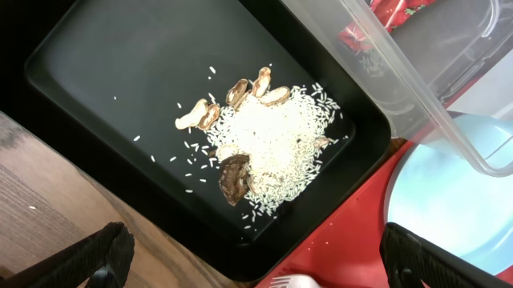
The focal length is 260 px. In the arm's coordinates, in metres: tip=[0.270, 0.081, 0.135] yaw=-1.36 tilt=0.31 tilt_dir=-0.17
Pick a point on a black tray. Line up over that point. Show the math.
Black tray: at (132, 50)
Going straight down, the gripper lands at: (238, 159)
Gap right in the picture: about -0.085 m
Gap up in the picture: about 0.089 m
Picture right, in the arm's axes = (cos(yaw), sin(yaw)) = (cos(-1.36), sin(-1.36)) = (0.209, -0.978)
Picture up, in the arm's axes = (-sin(yaw), cos(yaw)) = (0.978, 0.209)
Move = gap right * picture right + gap up * picture up = -0.085 * (0.209, -0.978) + 0.089 * (0.978, 0.209) = (0.069, 0.102) m
Goal = tip + move = (0.270, 0.081) + (0.069, 0.102) = (0.339, 0.183) m
Length of the move = sqrt(0.069^2 + 0.102^2) = 0.123 m
Lined up before moving (within 0.02 m)? 0.123 >= 0.02, so no
